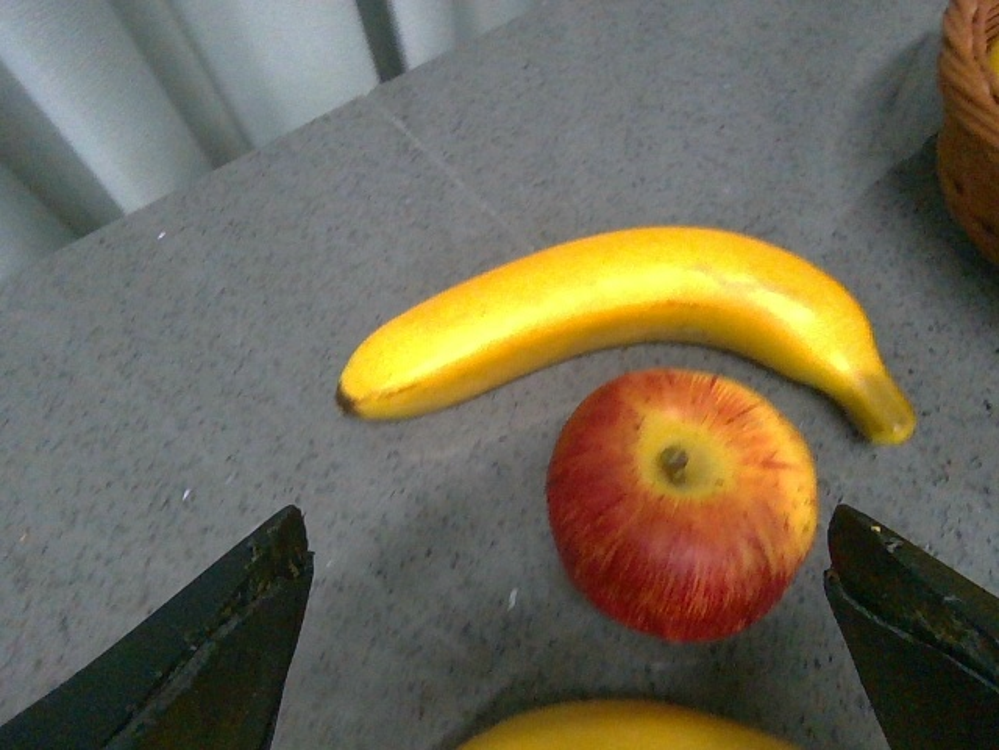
### Give me the position of the banana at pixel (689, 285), taking the gripper's closed fingertip point as the reference, in inches along the camera axes (x right, y down, z forward).
(2.4, -2.2, 5.3)

### Relative to the point where the closed fingertips meet, find the position of the apple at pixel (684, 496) along the camera axes x right, y down, z forward. Give the answer in inches.
(1.3, 0.3, 1.9)

